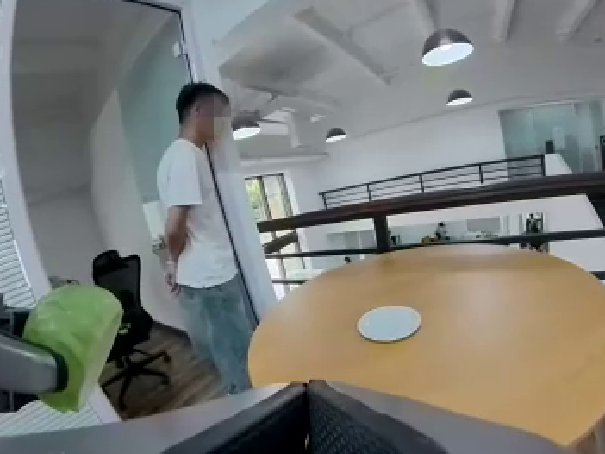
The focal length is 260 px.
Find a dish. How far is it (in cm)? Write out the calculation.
Pixel: (392, 325)
Edges: (357, 324), (419, 324)
Span in the image = 419 - 357 = 62 px
Real span ≈ 15.6 cm
Depth = focal length · real span / span in the image = 260 · 15.6 / 62 = 65.4 cm
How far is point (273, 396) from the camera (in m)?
0.095
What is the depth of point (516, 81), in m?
4.558
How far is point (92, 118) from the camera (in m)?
2.451
